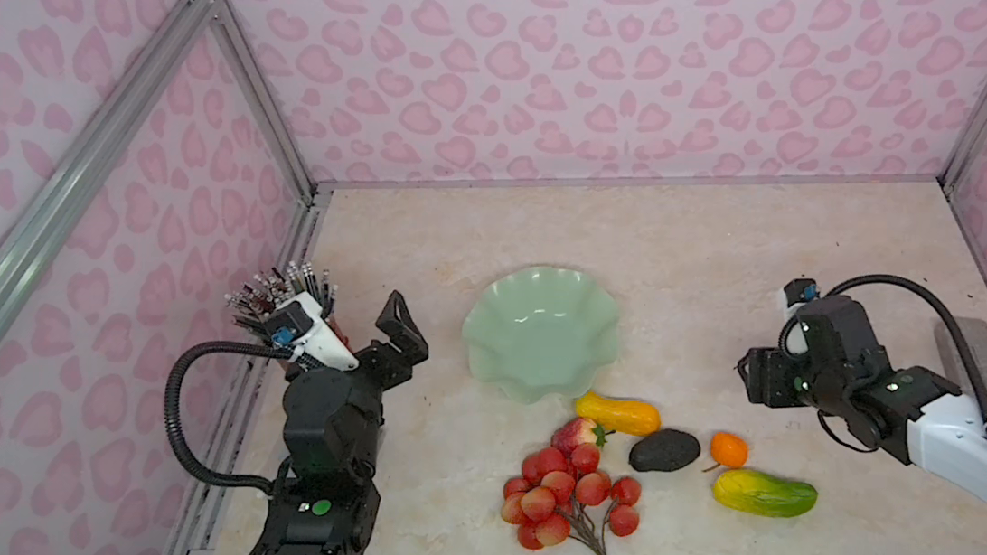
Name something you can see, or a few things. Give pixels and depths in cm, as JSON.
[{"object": "aluminium diagonal frame bar", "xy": [187, 14], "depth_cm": 89.3}]
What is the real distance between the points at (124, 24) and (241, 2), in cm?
20.5
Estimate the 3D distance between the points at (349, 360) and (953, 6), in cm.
97.5
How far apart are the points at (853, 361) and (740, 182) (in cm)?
64.2
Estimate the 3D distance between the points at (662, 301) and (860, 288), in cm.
37.6
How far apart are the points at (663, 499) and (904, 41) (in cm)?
78.1
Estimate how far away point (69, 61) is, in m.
0.733
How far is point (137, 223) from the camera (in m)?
0.845
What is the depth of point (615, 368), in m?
0.990
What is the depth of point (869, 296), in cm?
107.9
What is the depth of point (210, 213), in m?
0.998
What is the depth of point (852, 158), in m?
1.231
